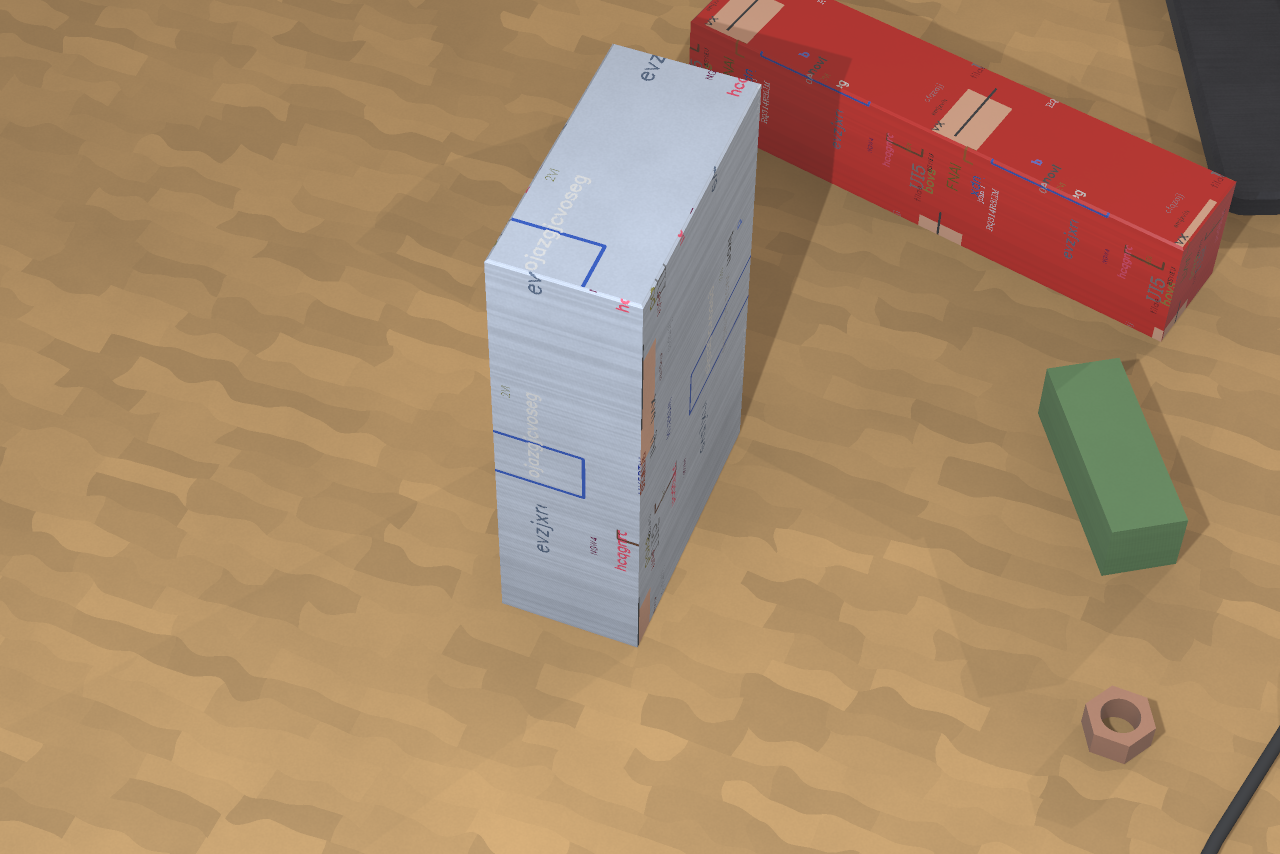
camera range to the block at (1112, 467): 83.5 cm
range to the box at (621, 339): 70.6 cm
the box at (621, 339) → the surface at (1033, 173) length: 23.5 cm
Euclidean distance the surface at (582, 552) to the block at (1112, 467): 17.7 cm
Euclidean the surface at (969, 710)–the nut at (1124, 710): 4.7 cm
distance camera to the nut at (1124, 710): 79.8 cm
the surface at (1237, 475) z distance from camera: 86.3 cm
